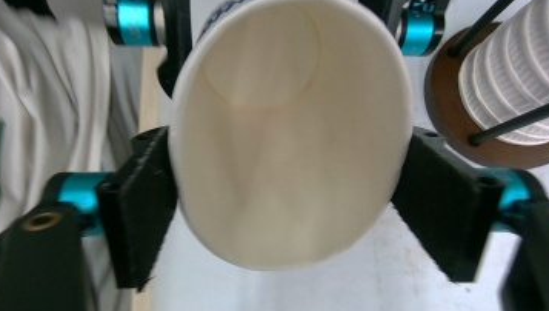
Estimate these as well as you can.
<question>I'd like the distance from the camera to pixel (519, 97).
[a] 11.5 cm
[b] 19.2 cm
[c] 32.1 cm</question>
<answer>[b] 19.2 cm</answer>
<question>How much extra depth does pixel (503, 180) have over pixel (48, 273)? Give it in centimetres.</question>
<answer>2.2 cm.</answer>
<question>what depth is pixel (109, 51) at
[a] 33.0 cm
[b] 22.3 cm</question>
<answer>[a] 33.0 cm</answer>
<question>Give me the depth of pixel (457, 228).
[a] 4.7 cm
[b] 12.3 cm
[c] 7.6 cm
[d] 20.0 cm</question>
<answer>[c] 7.6 cm</answer>
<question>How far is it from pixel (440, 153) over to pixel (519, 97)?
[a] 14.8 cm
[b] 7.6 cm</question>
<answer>[a] 14.8 cm</answer>
